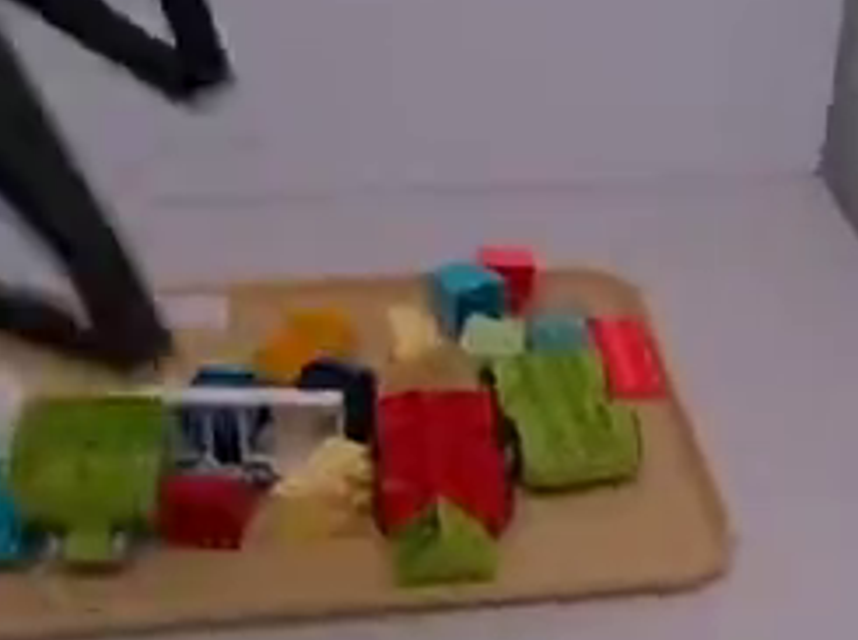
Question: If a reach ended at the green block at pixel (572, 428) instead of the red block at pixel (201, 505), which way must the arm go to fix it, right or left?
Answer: left

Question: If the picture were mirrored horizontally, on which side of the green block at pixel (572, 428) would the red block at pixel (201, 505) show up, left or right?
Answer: right

